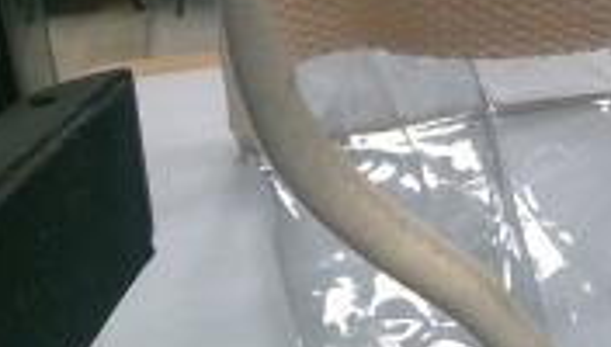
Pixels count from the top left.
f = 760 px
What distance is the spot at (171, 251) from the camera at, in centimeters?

30.1 cm

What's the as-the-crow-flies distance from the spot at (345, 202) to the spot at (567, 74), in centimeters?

31.8 cm

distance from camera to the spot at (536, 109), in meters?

0.371 m

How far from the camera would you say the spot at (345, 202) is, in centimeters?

9.8 cm

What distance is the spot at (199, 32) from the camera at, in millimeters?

2967 mm

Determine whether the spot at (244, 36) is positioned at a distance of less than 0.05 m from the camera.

No

